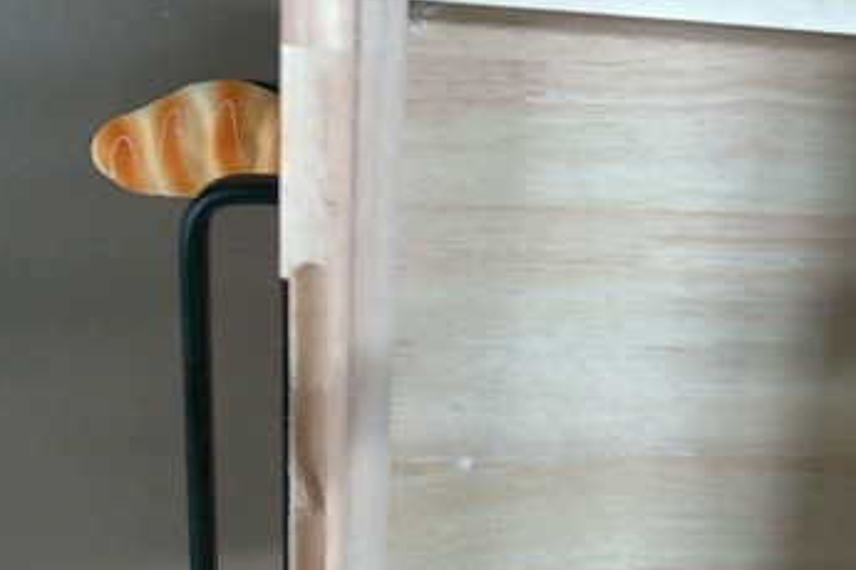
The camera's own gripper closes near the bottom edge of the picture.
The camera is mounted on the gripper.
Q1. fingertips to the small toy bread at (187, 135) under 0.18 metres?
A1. no

